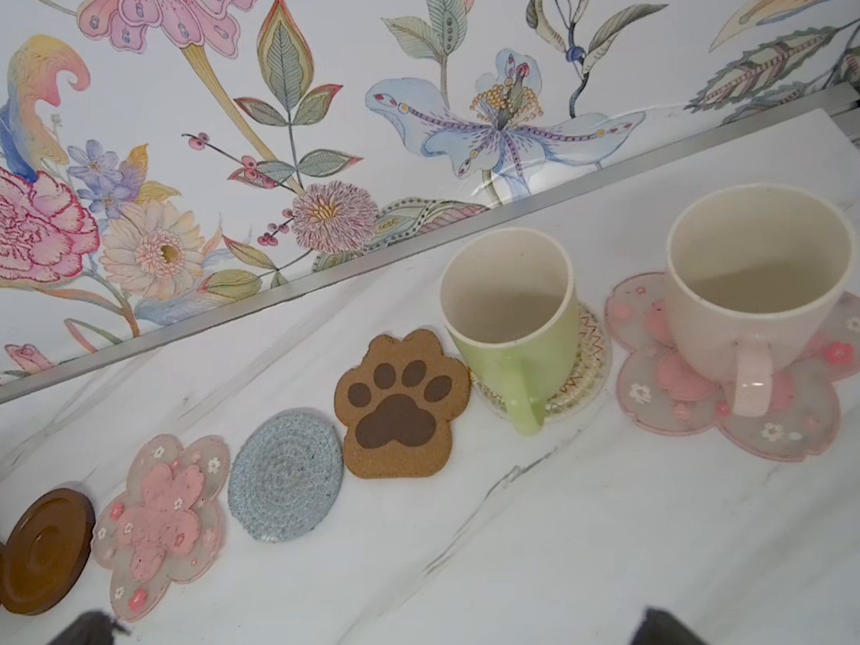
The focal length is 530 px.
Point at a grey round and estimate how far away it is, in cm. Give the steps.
Position in the image: (285, 477)
Opposite edges: (240, 523), (335, 428)
Size in the image = sqrt((335 - 240)^2 + (523 - 428)^2) = 134 px
Physical size ≈ 10.8 cm
Depth = focal length * physical size / size in the image = 530 * 10.8 / 134 = 42.7 cm
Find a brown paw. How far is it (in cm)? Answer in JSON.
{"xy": [402, 404], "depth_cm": 42.9}
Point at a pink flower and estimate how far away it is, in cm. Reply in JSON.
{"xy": [161, 522], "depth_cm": 47.6}
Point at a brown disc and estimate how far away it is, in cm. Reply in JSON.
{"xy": [46, 551], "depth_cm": 50.7}
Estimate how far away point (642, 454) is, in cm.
34.4
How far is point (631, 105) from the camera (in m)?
0.457
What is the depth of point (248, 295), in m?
0.608
